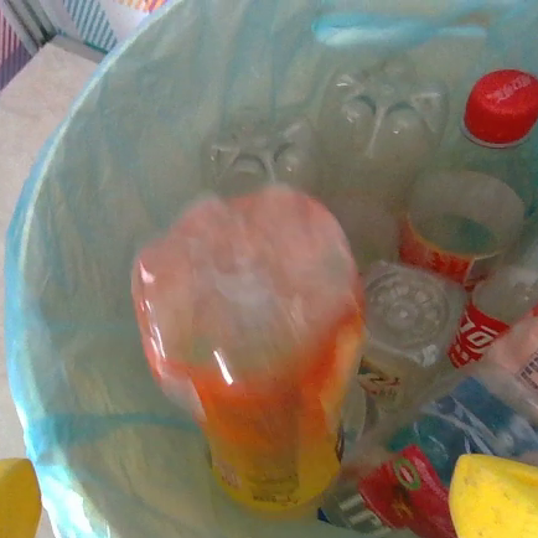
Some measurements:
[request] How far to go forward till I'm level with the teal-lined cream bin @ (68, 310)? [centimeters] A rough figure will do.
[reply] Approximately 8 centimetres
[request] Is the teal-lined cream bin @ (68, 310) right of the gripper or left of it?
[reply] Left
